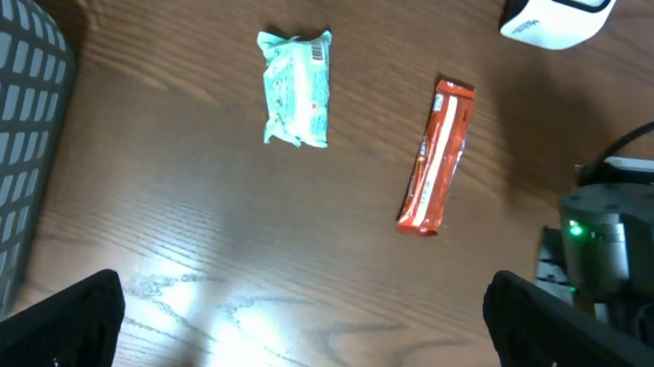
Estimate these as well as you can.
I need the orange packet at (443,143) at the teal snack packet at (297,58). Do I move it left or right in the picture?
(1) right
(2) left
(2)
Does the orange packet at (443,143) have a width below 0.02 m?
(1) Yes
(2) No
(2)
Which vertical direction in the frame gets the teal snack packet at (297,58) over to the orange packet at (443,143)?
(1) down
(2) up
(1)
